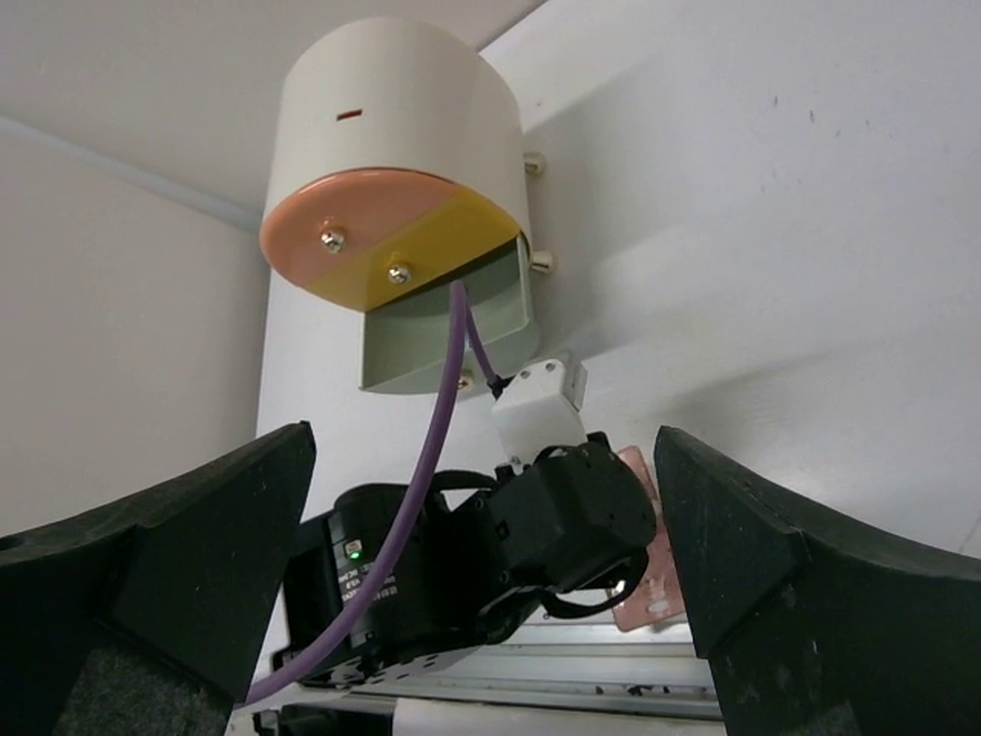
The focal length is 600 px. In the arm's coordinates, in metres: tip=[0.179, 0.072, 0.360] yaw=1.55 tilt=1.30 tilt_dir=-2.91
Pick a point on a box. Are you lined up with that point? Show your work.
Box: at (391, 123)
Spot straight below the gripper: (844, 522)
Error right in the image ~ -0.213 m
Error up in the image ~ 0.294 m
Image right, in the arm's axes = (cos(yaw), sin(yaw)) = (cos(1.55), sin(1.55)) = (0.021, 1.000)
Image up, in the arm's axes = (-sin(yaw), cos(yaw)) = (-1.000, 0.021)
Move = error right * image right + error up * image up = -0.213 * (0.021, 1.000) + 0.294 * (-1.000, 0.021) = (-0.298, -0.207) m
Target = tip + move = (0.179, 0.072) + (-0.298, -0.207) = (-0.119, -0.135) m
Length of the move = sqrt((-0.298)**2 + (-0.207)**2) = 0.363 m
Lined up (within 0.02 m)? 0.363 >= 0.02, so no
